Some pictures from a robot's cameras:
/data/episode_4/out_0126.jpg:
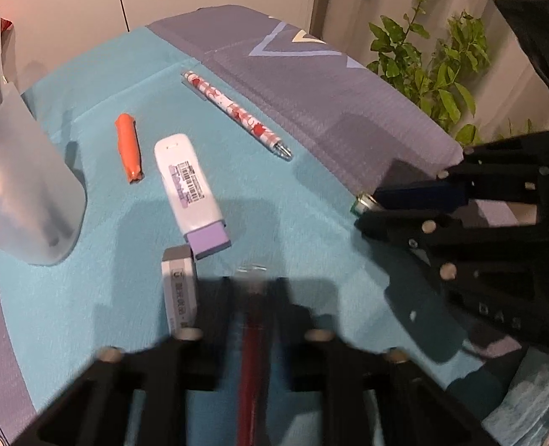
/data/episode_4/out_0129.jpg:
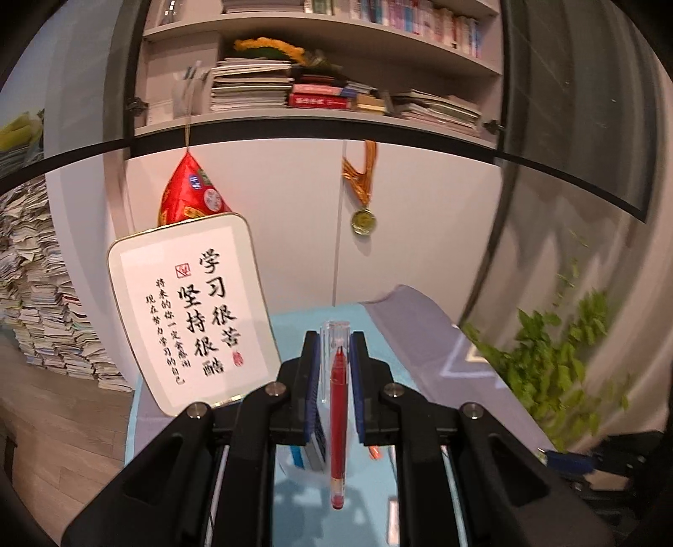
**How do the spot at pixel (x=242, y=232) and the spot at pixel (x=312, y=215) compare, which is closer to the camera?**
The spot at pixel (x=242, y=232).

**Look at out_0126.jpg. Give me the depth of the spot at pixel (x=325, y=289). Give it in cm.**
12.9 centimeters.

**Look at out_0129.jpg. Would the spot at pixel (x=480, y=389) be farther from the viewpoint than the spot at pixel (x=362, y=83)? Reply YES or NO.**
NO.

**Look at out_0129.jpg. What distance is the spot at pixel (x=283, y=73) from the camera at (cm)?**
45.7 centimeters.

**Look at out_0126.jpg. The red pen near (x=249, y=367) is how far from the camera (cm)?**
10.0 centimeters.

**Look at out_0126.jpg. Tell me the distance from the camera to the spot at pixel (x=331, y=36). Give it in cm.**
69.3 centimeters.

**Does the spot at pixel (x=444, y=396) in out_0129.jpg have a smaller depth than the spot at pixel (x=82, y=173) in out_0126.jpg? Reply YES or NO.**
NO.

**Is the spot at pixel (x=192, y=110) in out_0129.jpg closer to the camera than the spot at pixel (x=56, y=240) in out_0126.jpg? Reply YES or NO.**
NO.

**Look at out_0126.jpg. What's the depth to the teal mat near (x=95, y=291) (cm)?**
11.5 centimeters.

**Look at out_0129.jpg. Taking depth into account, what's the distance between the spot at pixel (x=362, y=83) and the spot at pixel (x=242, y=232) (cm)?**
68.4 centimeters.

